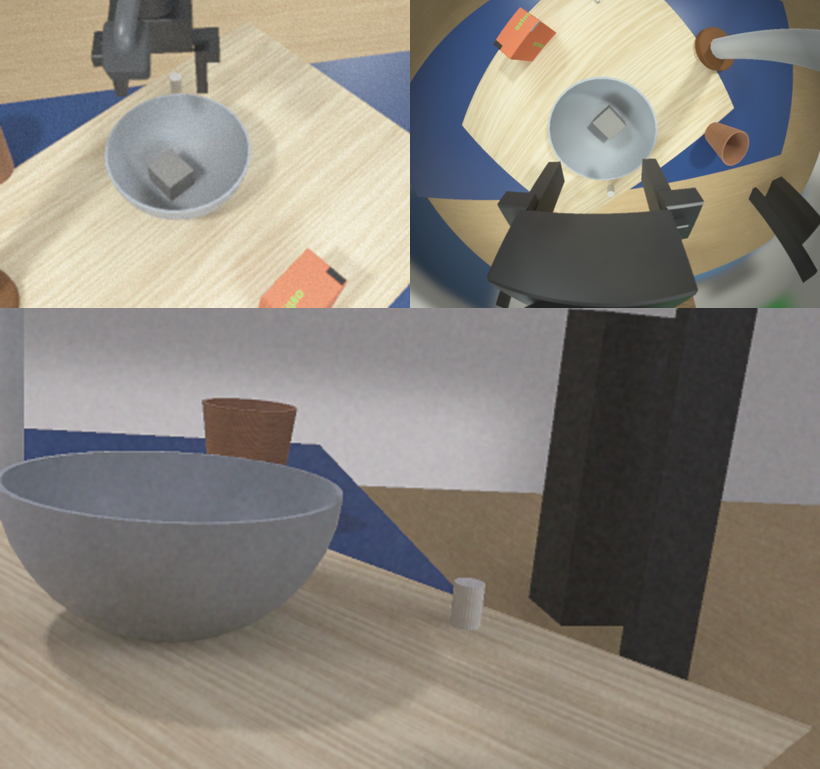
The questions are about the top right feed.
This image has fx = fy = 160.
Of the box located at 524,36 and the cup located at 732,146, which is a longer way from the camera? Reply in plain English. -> When the box located at 524,36 and the cup located at 732,146 are compared by camera distance, the farther is the cup.
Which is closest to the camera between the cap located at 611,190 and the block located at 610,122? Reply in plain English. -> Depth-wise, of the cap located at 611,190 and the block located at 610,122, the nearer is the block.
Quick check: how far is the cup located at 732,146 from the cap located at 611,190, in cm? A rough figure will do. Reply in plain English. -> Straight-line distance, the cup located at 732,146 to the cap located at 611,190: 28 cm.
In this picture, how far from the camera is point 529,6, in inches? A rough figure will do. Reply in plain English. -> Point 529,6 lies at roughly 7 in from the camera.
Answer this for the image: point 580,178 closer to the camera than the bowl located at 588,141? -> no
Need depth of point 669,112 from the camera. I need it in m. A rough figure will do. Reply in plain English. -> Point 669,112 lies at roughly 0.29 m from the camera.
